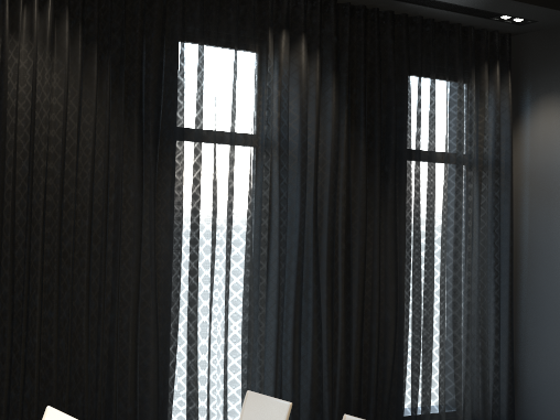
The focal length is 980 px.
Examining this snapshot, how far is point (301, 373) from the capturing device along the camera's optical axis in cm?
758

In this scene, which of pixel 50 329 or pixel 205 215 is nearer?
pixel 50 329

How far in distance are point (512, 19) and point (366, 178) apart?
6.70 ft

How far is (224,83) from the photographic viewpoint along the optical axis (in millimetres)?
7208

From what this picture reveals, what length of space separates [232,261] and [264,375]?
0.87 meters

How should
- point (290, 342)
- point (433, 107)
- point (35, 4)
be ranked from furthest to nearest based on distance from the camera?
point (433, 107), point (290, 342), point (35, 4)

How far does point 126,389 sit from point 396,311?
239 cm

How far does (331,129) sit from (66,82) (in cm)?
220

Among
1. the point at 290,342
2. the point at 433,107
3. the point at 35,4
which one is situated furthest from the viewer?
the point at 433,107

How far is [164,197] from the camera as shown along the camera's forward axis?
6.96 meters

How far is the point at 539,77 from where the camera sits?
29.0 feet

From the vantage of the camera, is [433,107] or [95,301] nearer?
[95,301]

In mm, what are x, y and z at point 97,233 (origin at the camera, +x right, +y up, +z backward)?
(-1238, -157, -6602)

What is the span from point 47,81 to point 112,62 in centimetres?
56

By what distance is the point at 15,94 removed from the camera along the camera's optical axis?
20.4 ft

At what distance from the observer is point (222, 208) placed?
23.6 ft

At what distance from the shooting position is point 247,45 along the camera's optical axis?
7.25 m

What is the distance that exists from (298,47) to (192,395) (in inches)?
108

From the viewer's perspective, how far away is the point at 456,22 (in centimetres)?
861

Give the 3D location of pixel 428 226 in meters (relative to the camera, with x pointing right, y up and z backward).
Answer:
(1.24, -0.14, -8.25)

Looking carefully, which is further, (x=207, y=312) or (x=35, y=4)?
(x=207, y=312)

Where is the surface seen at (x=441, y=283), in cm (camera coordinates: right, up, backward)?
(136, -62, -829)

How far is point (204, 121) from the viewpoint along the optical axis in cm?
711
